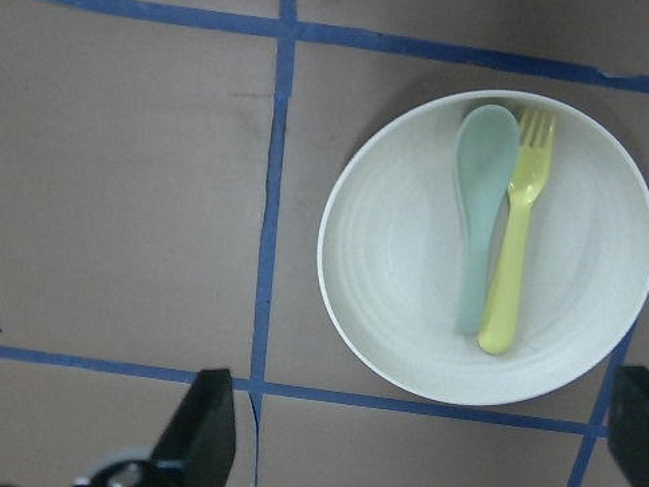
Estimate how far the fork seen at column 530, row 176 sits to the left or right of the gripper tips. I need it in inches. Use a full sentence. The horizontal offset in the image from the tool tip to the fork seen at column 530, row 176 is 2.9 in right.
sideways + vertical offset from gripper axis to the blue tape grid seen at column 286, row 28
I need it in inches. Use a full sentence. To center the blue tape grid seen at column 286, row 28 on the tool axis, the gripper moves 2.6 in left and 4.2 in up.
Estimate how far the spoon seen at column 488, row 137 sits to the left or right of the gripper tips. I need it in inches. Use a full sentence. The horizontal offset in the image from the tool tip to the spoon seen at column 488, row 137 is 1.9 in right.
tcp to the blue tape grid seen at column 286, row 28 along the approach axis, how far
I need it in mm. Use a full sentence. Moving straight along its axis, the tool tip reaches the level of the blue tape grid seen at column 286, row 28 after 212 mm.
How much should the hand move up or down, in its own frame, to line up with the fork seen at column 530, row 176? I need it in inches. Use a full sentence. The gripper's vertical error to the fork seen at column 530, row 176, expressed in its own frame, is 1.0 in up.
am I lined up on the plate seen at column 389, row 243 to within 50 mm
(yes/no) yes
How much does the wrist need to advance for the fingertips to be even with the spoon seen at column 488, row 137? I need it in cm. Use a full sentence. Projected onto the approach axis, the distance from the fingertips to the spoon seen at column 488, row 137 comes to 20.8 cm.
